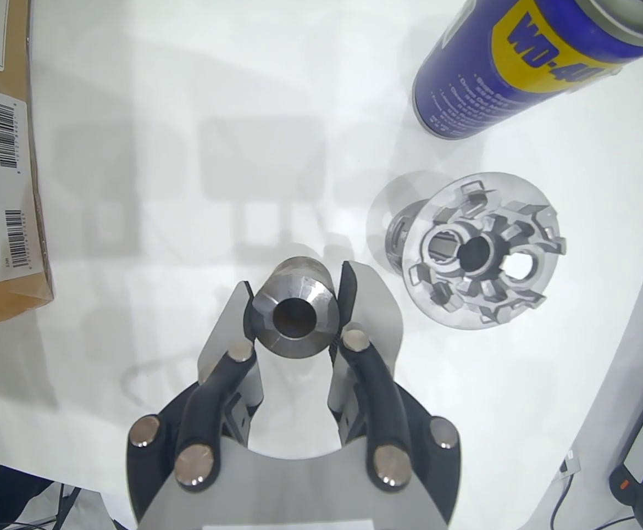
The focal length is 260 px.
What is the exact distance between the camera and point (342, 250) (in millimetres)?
155

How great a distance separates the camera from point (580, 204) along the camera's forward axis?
0.148 m

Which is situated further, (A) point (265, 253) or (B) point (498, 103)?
(A) point (265, 253)

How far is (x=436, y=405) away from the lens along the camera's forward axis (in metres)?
0.180

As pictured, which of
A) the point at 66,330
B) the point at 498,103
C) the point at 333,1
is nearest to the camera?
the point at 498,103

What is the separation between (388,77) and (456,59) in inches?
1.94

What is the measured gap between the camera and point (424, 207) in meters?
0.098

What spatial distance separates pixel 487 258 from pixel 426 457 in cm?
7.6

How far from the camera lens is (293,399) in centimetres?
18.0

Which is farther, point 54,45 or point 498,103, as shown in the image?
point 54,45

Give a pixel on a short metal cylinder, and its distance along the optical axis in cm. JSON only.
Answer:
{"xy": [295, 319], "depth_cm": 10.2}

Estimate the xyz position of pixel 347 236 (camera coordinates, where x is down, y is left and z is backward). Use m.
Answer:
(-0.015, -0.014, -0.153)

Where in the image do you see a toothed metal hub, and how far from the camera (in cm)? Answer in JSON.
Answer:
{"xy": [483, 256], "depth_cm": 10.5}

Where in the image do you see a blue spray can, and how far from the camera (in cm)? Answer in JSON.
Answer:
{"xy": [511, 54], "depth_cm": 7.2}

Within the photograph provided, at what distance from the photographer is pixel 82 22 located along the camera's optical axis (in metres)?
0.123

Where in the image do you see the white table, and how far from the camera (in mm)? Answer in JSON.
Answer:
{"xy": [181, 119], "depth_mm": 137}

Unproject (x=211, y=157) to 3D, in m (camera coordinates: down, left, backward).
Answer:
(-0.058, 0.061, -0.142)

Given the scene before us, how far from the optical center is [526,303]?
0.097 metres

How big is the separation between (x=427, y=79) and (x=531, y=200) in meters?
0.069

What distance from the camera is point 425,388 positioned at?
177mm

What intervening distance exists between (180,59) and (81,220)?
11.1 centimetres
